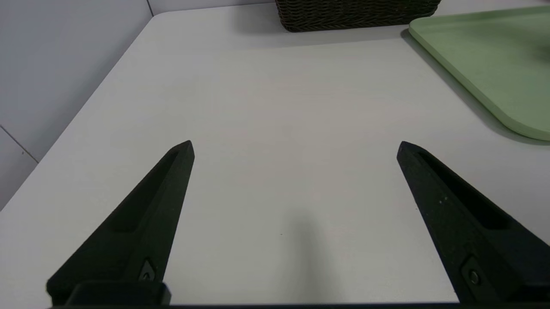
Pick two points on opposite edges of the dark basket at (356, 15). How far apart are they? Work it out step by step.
Physical size ≈ 22.8 cm
Edge pixels: (279, 16), (428, 16)
Size in the image = 428 - 279 = 149 px
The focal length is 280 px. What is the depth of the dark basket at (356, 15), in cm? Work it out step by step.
Depth = focal length * physical size / size in the image = 280 * 22.8 / 149 = 42.8 cm
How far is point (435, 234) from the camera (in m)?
0.09
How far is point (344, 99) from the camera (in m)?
0.30
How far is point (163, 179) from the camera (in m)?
0.09
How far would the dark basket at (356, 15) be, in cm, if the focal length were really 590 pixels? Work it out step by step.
Depth = focal length * physical size / size in the image = 590 * 22.8 / 149 = 90.3 cm
